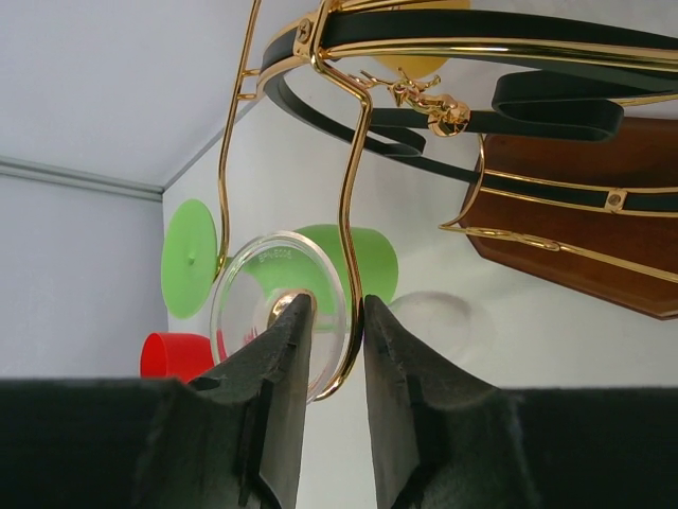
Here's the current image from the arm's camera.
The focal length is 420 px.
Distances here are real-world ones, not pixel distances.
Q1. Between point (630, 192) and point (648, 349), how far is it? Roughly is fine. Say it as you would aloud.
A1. twelve centimetres

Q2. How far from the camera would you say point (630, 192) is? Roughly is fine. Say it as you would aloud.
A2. twenty-eight centimetres

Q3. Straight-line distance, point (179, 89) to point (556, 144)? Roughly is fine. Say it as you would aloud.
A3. fifty-nine centimetres

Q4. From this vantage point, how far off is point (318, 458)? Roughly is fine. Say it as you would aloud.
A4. fifty-three centimetres

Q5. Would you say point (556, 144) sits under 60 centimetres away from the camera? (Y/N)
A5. Y

